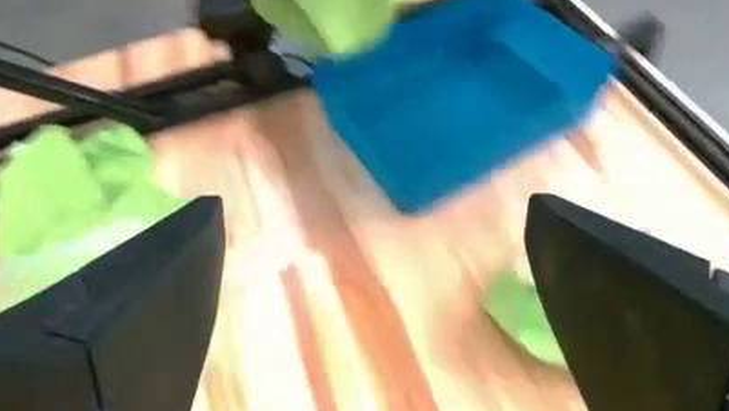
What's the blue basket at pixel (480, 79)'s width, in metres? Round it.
0.26
